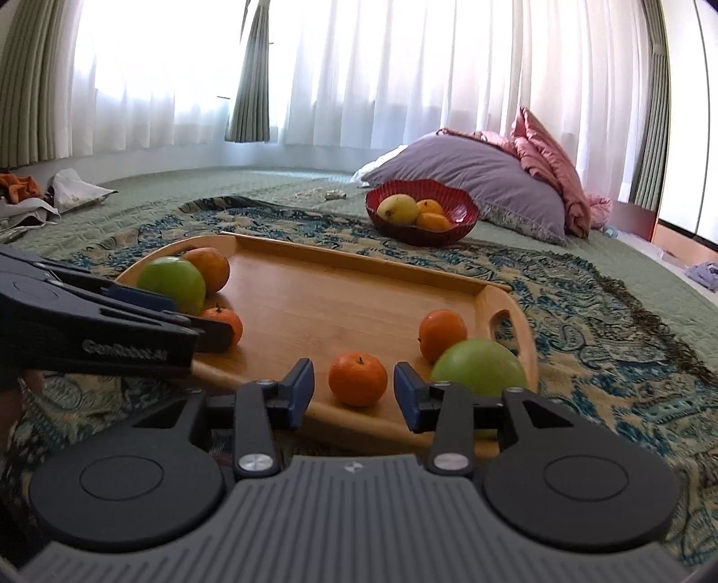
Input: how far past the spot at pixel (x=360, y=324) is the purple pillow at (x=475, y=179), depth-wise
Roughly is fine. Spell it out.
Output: Sixty centimetres
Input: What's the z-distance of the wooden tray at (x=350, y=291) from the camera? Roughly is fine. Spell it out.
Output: Thirty-four centimetres
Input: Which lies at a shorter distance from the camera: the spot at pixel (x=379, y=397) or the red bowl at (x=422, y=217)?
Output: The spot at pixel (x=379, y=397)
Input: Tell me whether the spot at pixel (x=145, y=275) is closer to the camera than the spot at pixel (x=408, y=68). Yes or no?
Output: Yes
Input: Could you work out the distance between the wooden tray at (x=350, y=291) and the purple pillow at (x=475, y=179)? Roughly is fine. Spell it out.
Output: Seventy-two centimetres
